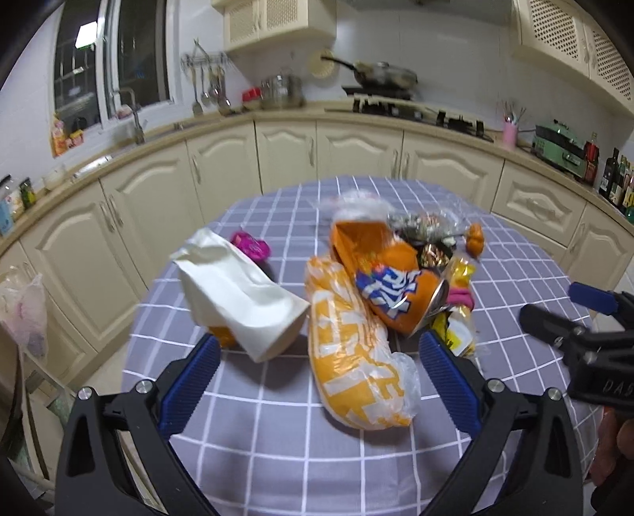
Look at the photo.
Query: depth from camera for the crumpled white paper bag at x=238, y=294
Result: Looks like 14.0 centimeters.
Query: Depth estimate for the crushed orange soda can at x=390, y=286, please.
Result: 17.0 centimeters, roughly.
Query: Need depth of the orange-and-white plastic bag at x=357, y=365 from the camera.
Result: The camera is 12.7 centimeters from the orange-and-white plastic bag at x=357, y=365.
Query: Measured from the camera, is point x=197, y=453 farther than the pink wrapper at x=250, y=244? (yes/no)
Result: No
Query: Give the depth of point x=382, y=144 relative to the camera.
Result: Depth: 87.3 centimeters.
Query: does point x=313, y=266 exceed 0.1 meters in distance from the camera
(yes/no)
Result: Yes
